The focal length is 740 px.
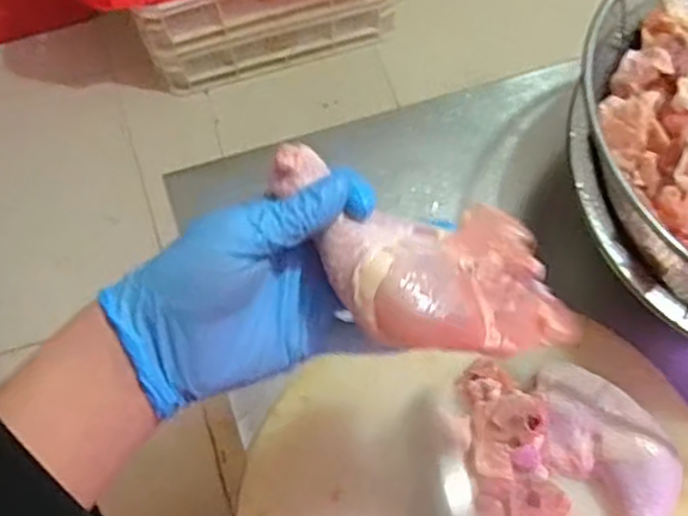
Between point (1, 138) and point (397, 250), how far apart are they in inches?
58.94

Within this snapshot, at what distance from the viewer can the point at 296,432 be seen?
2.017 ft

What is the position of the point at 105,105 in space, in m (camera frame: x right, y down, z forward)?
(-0.497, -0.313, 1.680)

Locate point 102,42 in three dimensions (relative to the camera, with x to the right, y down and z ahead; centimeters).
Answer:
(-53.6, -47.7, 180.4)

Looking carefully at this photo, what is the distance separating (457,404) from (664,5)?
15.32 inches

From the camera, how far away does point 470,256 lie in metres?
0.376

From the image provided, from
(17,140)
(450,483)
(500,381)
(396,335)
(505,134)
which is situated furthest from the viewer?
(17,140)

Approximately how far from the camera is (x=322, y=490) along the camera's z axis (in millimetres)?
603

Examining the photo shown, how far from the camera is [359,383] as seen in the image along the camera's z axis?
626 mm

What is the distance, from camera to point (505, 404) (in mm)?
598

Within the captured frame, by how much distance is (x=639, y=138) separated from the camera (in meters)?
0.608

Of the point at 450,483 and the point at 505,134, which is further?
the point at 505,134

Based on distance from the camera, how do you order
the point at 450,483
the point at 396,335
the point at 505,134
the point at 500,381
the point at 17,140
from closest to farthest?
the point at 396,335
the point at 450,483
the point at 500,381
the point at 505,134
the point at 17,140

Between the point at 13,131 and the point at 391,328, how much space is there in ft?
4.925

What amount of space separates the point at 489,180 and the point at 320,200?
16.34 inches

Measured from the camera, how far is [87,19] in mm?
1775

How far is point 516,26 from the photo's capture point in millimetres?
1979

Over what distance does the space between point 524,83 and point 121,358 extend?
558mm

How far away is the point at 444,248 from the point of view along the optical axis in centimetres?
37.3

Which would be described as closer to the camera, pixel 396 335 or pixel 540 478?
pixel 396 335

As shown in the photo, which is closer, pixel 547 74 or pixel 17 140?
pixel 547 74

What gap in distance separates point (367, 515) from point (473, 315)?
11.87 inches

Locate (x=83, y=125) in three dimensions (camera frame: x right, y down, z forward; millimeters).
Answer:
(-546, -273, 1682)
